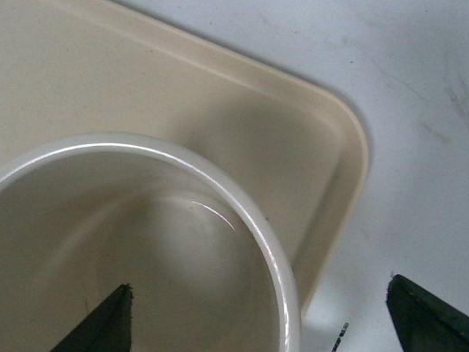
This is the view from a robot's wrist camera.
Q: The plate at x=199, y=80 is the target. How far do I shift sideways and vertically to align? Report lengths in inches.
A: 0.7 inches to the left / 1.4 inches up
Q: Determine if the mug at x=111, y=249 is positioned left of the end effector.
A: yes
Q: Along the gripper's pointing direction, how far is the fingertip plane from the mug at x=111, y=249? Report lengths in inches.
A: roughly 2.4 inches
Q: What advance is still needed to bring the fingertips level with the plate at x=199, y=80? Report lengths in inches.
A: roughly 4.5 inches
